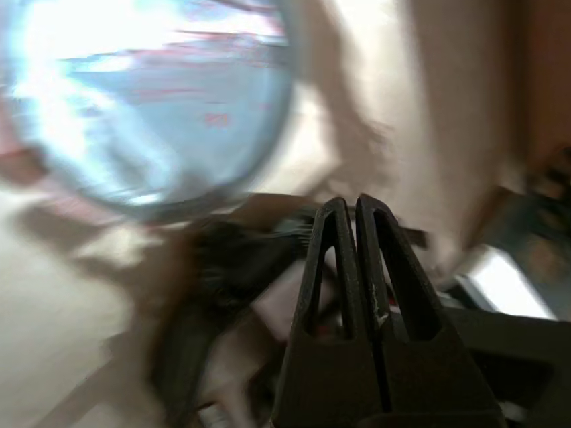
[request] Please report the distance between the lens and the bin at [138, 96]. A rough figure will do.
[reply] 42 centimetres
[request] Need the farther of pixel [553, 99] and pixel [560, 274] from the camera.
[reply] pixel [553, 99]
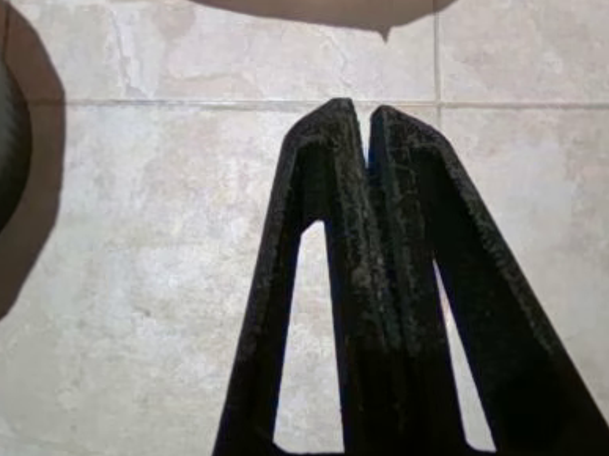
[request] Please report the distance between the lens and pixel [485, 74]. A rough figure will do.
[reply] 71 centimetres
